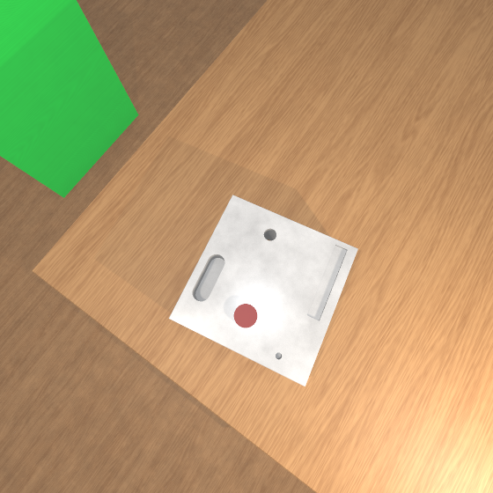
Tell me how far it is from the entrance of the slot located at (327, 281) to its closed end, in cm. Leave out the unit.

0.4

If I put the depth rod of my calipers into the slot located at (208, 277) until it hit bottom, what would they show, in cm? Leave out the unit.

2.7

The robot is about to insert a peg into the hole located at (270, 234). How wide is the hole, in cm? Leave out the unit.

2.0

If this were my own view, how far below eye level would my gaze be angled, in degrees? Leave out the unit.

76

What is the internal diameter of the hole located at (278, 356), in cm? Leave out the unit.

0.9

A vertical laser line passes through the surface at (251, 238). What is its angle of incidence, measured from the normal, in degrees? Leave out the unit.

0

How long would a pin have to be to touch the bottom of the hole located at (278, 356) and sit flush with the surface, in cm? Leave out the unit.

1.4

